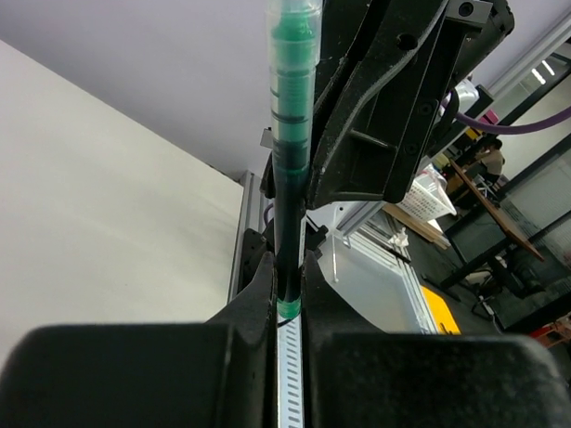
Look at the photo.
Roughly how far is the spot at x=407, y=215 from the spot at x=78, y=317 in the actual scene? Measure in meters. Tell me briefly. Roughly 0.984 m.
Roughly how far is the spot at x=76, y=287 from the spot at x=189, y=200 in the actual scene? Measure in meters. Tell me briefly. Roughly 0.265 m.
Roughly how far is the spot at x=453, y=197 from the spot at x=369, y=226 in the actual scene? Measure in meters. Tell me briefly. Roughly 3.664 m.
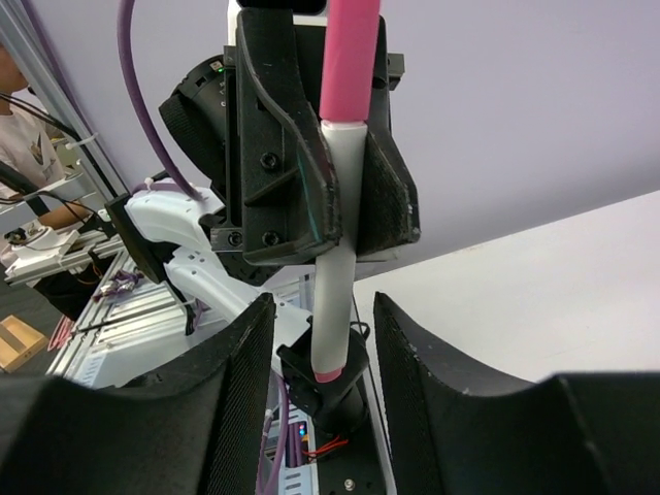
Roughly how far is the spot at x=656, y=168 from the spot at x=426, y=226 in the actual scene? Measure in meters. Tell me briefly. Roughly 0.421 m.
Roughly how far is the spot at x=336, y=471 from the spot at x=71, y=355 in the actual scene? Measure in meters. Tell me briefly. Roughly 0.602 m.
Roughly how far is the spot at x=487, y=77 from the spot at x=623, y=220 in the actual scene? Measure in meters. Tell me briefly. Roughly 0.313 m.
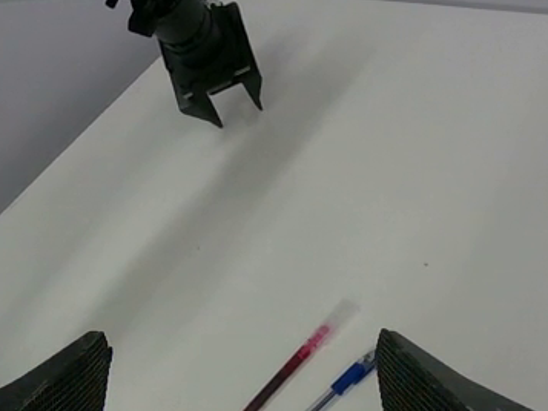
Roughly how far is the spot at x=129, y=88 from the spot at x=19, y=63 in the actual scene? Measure in meters. Tell me briefly. Roughly 0.152 m.
Roughly how far is the spot at x=263, y=399 from the spot at x=49, y=49 in the actual scene? Measure in meters. Tell me briefly. Roughly 0.603 m.
Roughly how far is the spot at x=274, y=407 from the spot at x=373, y=362 in the actual scene? Measure in meters. Tell me briefly. Roughly 0.088 m.
